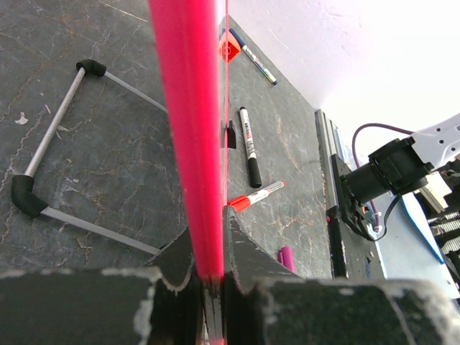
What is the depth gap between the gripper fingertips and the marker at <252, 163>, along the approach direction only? In the pointing direction, the distance still to close between the jaws and the marker at <252, 163> is 170 mm.
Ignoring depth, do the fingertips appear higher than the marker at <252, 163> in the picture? No.
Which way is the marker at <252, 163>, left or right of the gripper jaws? Aligning the TCP with the marker at <252, 163> requires a shift to the right.
